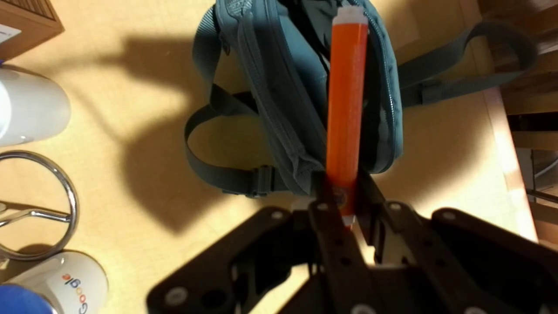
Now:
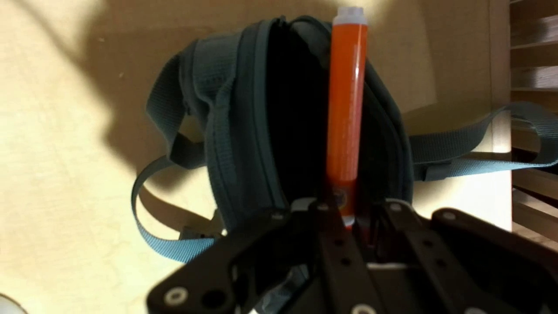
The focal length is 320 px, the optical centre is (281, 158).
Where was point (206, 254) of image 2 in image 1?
on the gripper
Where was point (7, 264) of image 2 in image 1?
[86, 224]
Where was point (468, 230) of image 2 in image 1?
on the gripper
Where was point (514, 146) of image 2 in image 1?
[496, 65]
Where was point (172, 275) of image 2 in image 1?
on the gripper
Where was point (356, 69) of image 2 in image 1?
moved
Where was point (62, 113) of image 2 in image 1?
[125, 90]
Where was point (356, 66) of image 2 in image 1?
moved
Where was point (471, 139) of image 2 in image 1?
[452, 55]
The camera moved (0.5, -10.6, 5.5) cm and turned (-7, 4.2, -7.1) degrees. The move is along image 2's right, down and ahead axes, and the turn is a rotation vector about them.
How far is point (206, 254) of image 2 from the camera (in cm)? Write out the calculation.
In image 1: it moves with the camera, so can't triangulate
Depth by eye ≈ 9.8 cm
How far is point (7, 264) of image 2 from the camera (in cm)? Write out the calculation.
In image 1: (86, 224)
Lens distortion: small
Without the rotation = (86, 224) rotated by (7, -4.2, 7.1) degrees = (51, 160)
Parallax in y = 160 − 264 = -104 px
Pixels from centre = 160 − 158 = 2 px
Depth = (focal length × move down − pixels from centre × move ahead) ÷ parallax = (320 × (-10.6) − 2 × 5.5) ÷ (-104) = (-3392 − 11) ÷ (-104) = -3403 ÷ (-104) = 32.7 cm
